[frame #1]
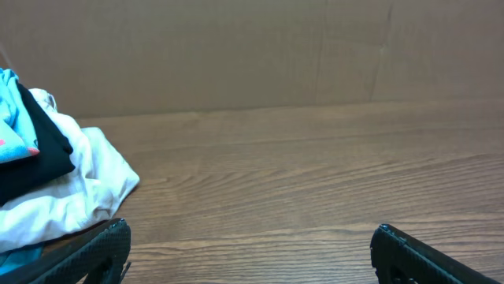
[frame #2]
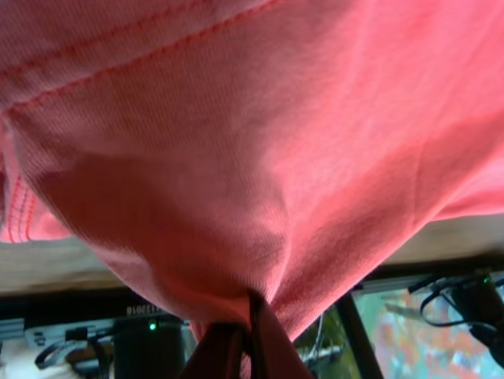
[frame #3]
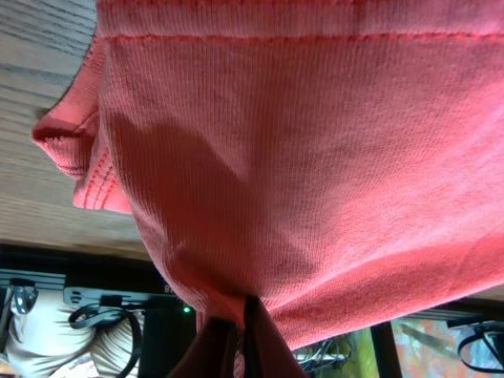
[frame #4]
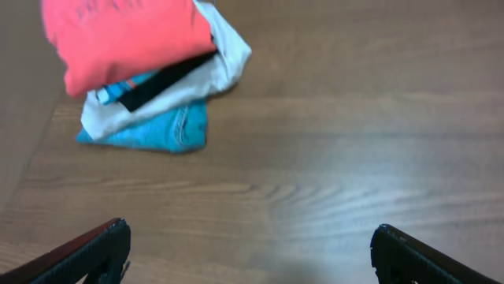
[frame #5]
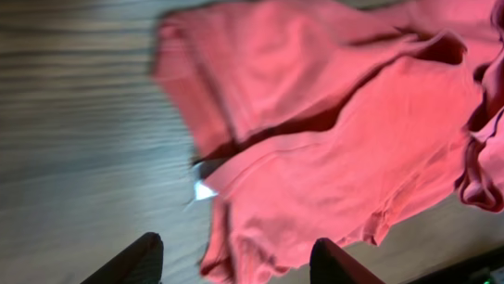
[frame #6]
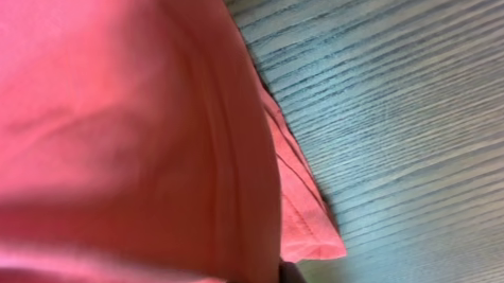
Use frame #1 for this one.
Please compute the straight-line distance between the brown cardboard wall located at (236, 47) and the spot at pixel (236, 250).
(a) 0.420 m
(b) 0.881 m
a
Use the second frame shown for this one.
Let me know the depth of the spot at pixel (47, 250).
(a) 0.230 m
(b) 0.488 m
a
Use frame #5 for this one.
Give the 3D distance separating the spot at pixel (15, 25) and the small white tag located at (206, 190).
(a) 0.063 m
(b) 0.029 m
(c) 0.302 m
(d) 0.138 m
d
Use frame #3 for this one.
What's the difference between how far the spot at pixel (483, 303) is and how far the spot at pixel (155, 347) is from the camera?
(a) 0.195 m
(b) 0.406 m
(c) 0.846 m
a
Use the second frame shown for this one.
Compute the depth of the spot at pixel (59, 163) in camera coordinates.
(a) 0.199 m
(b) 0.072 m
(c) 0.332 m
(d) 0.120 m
d
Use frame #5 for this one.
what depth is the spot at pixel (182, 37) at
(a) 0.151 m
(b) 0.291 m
a
